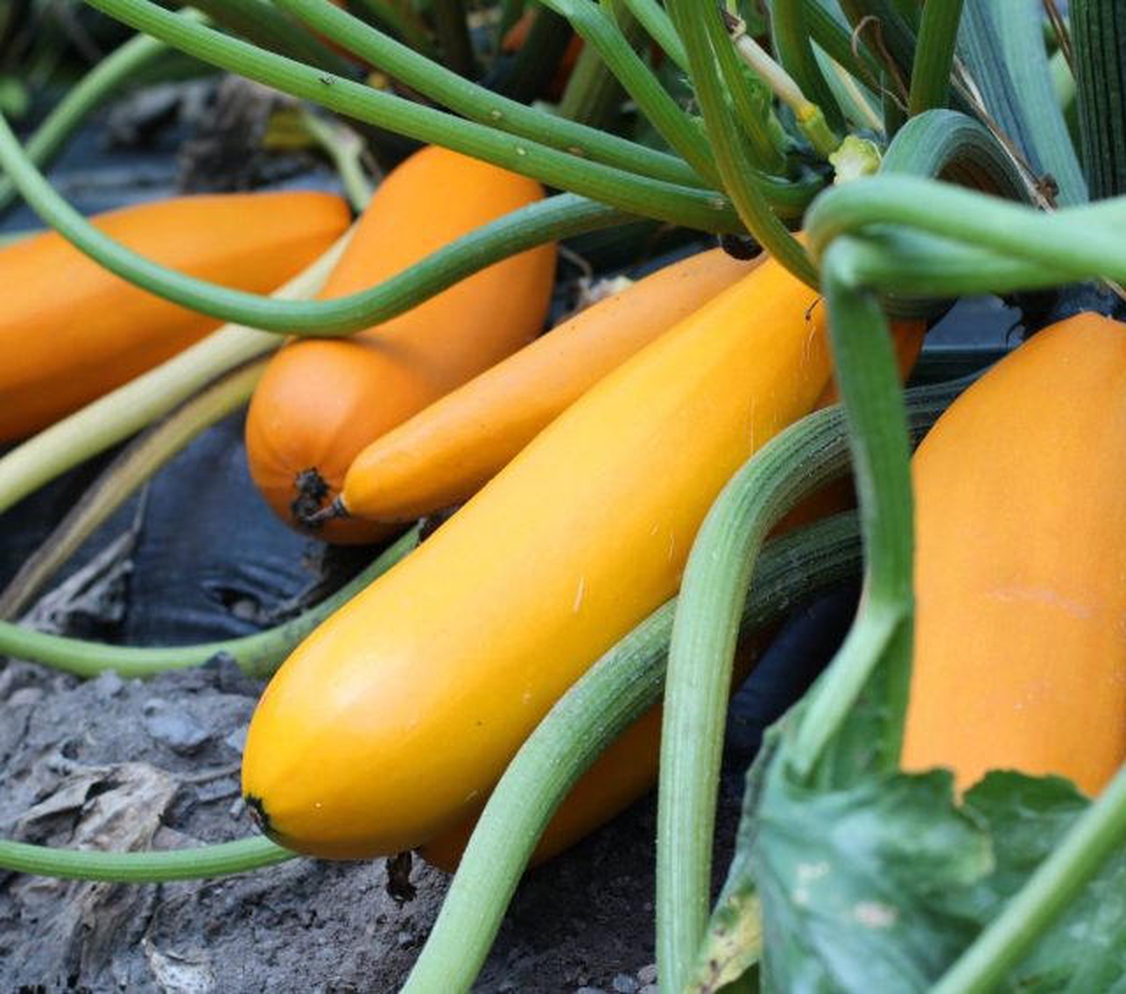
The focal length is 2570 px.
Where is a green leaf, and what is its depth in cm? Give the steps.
Pixel: (864, 882)
Edges: (764, 929), (980, 827)
Apparent span = sqrt((980 - 764)^2 + (929 - 827)^2) = 239 px
True span: about 4.8 cm
Depth = focal length * true span / apparent span = 2570 * 4.8 / 239 = 51.6 cm
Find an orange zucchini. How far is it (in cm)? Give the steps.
Pixel: (523, 583)
Edges: (275, 836), (813, 292)
Apparent span = sqrt((813 - 275)^2 + (836 - 292)^2) = 765 px
True span: about 21.2 cm
Depth = focal length * true span / apparent span = 2570 * 21.2 / 765 = 71.2 cm
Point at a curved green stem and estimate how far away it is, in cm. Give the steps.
Pixel: (878, 525)
Edges: (847, 240), (873, 757)
Apparent span = sqrt((873 - 847)^2 + (757 - 240)^2) = 518 px
True span: about 10.5 cm
Depth = focal length * true span / apparent span = 2570 * 10.5 / 518 = 52.1 cm
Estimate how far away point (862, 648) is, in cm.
52.6
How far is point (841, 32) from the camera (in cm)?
78.8
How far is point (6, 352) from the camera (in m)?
1.00
